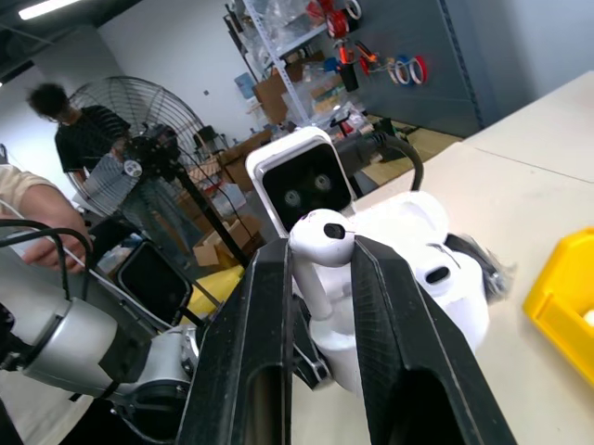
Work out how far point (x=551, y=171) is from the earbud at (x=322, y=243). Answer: 51.7 cm
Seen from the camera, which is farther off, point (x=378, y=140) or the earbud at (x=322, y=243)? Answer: point (x=378, y=140)
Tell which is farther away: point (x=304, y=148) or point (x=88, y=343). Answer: point (x=88, y=343)
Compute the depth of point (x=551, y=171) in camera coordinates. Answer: 48.1 cm
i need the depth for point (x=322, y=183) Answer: 18.8 cm
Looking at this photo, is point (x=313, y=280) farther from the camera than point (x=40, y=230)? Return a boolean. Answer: false
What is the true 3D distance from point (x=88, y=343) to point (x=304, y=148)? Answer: 22.2 cm
